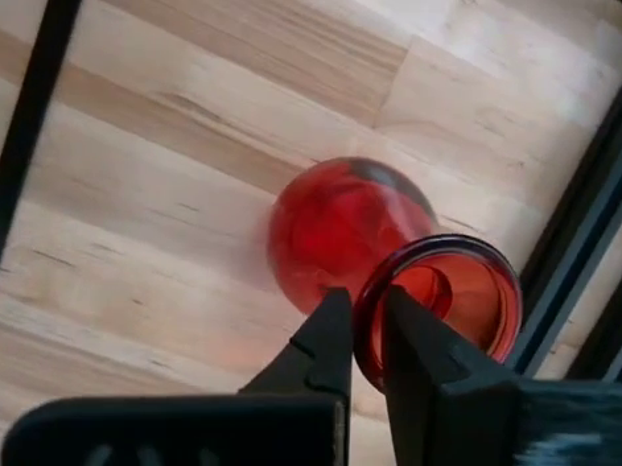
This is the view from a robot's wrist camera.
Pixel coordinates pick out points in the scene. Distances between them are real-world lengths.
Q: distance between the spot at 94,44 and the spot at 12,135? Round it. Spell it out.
five centimetres

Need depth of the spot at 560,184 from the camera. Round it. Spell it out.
twenty-one centimetres

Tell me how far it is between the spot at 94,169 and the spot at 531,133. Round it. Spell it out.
twenty centimetres

